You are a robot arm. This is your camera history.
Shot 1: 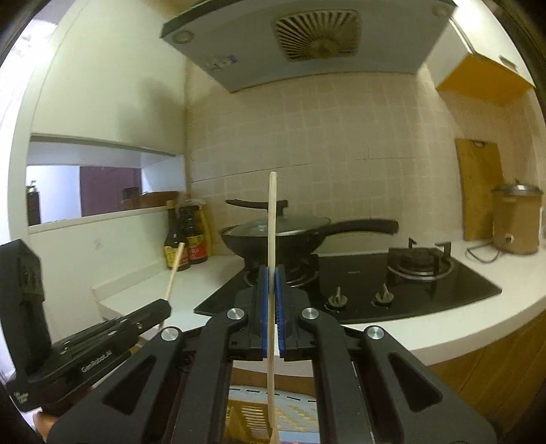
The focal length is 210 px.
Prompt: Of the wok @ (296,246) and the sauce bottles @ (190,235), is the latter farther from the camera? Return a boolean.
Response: true

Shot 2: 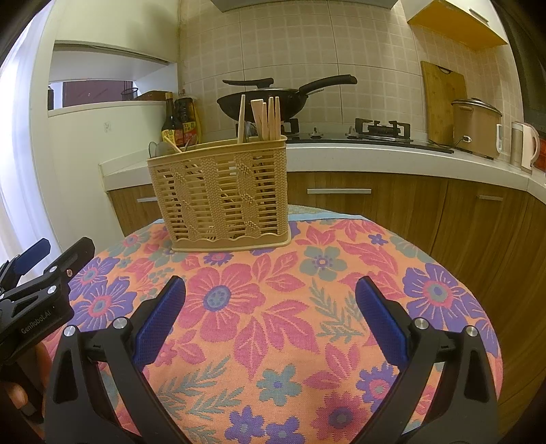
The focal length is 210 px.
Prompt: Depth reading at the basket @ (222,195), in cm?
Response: 25.9

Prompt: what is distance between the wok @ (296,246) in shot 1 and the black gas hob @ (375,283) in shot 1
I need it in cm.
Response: 22.7

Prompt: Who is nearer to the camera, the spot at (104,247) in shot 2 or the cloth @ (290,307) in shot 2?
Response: cloth @ (290,307) in shot 2

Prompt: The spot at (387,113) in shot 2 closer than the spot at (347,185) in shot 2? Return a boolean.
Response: false

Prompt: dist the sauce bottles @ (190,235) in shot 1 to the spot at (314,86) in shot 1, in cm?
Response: 81.6

